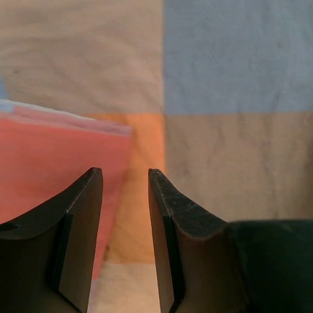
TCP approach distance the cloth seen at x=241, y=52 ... 0.075 m.
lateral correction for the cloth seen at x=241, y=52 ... Right.
